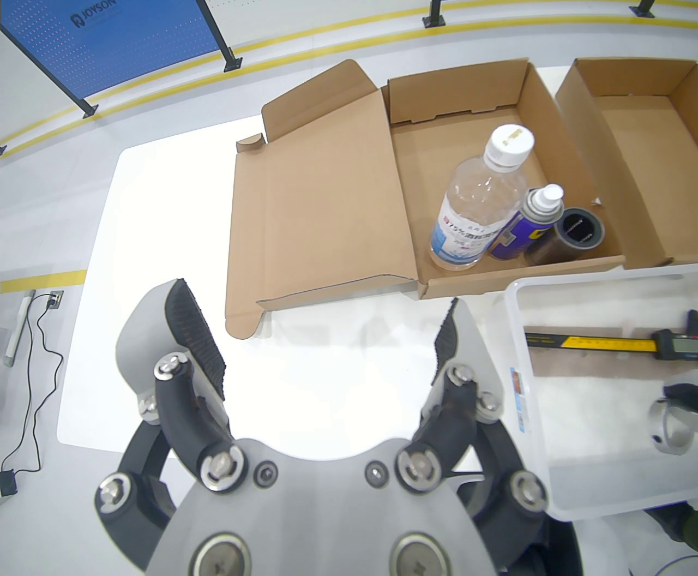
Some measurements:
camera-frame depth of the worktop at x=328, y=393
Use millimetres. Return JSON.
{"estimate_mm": 334}

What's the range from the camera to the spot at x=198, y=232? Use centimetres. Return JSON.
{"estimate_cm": 44.3}

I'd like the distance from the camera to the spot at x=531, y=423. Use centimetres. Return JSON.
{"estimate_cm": 20.3}

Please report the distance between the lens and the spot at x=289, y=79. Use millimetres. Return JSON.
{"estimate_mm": 1701}

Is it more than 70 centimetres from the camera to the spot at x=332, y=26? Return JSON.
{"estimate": true}

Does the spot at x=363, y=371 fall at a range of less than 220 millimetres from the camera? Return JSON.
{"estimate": false}

